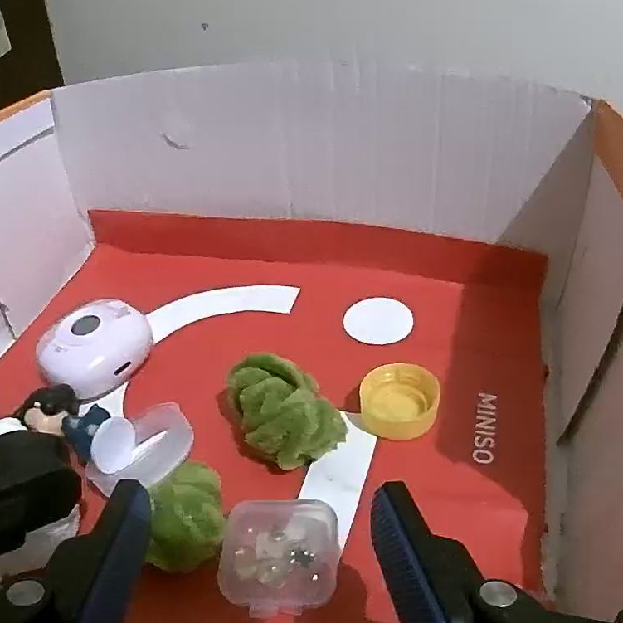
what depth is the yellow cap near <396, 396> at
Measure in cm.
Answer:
18.8 cm
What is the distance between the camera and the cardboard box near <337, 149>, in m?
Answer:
0.220 m
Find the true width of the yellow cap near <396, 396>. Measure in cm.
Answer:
3.0 cm
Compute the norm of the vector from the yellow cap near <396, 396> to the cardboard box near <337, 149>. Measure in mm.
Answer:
117 mm
